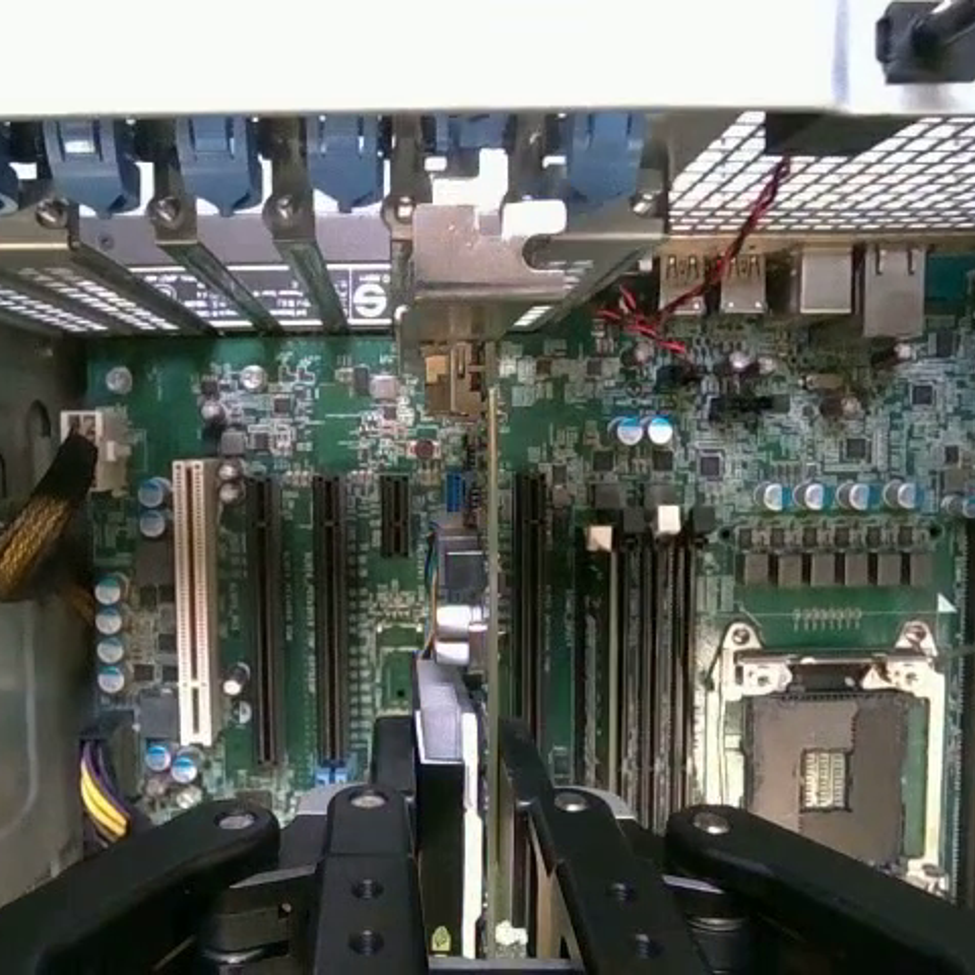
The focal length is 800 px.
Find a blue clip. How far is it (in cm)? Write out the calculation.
Position in the image: (86, 163)
Edge pixels: (52, 173), (130, 158)
Apparent span = √((130 - 52)² + (173 - 158)²) = 79 px
Real span ≈ 1.2 cm
Distance = focal length × real span / apparent span = 800 × 1.2 / 79 = 12.2 cm
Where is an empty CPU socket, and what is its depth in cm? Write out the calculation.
Position in the image: (817, 762)
Edge pixels: (748, 763), (900, 780)
Apparent span = √((900 - 748)² + (780 - 763)²) = 153 px
Real span ≈ 4.9 cm
Distance = focal length × real span / apparent span = 800 × 4.9 / 153 = 25.6 cm
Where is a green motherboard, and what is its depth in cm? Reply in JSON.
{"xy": [718, 447], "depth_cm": 24.7}
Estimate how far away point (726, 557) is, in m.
0.25
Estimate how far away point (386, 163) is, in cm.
13.3
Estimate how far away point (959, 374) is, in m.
0.25
